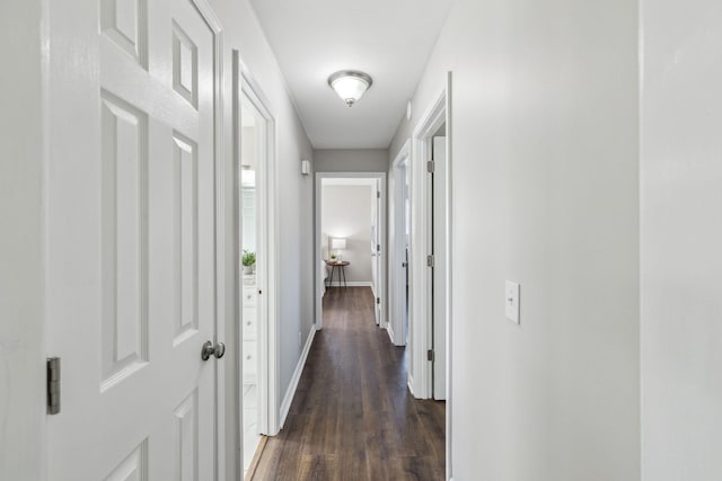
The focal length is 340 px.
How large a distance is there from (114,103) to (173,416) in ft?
2.71

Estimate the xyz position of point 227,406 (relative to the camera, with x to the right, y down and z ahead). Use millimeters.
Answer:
(-551, 684, 1418)

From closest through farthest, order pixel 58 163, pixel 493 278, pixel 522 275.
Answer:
pixel 58 163 < pixel 522 275 < pixel 493 278

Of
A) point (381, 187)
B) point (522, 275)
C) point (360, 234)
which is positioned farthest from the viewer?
point (360, 234)

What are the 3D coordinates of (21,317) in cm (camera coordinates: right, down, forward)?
(-50, 11, 50)

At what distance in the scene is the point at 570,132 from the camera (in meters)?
0.79

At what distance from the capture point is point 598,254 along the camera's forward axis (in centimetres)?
70

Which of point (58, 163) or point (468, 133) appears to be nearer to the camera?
point (58, 163)

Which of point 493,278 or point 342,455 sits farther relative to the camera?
point 342,455

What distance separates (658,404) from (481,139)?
1.14 m

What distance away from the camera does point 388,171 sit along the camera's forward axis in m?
4.64

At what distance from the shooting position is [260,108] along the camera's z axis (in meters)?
2.05

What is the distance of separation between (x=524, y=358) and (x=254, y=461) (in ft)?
5.54

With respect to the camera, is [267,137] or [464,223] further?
[267,137]

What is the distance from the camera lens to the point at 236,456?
1508 mm

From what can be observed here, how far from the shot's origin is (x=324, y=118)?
3494 mm

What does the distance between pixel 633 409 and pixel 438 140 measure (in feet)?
7.78

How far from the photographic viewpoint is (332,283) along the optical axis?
27.5 ft

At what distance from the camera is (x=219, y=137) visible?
1.29 metres

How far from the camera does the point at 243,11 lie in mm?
1597

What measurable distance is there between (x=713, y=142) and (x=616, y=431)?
587mm

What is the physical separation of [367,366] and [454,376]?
6.09 ft

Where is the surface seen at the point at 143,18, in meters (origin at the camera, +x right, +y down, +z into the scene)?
(-0.52, -0.53, 0.82)
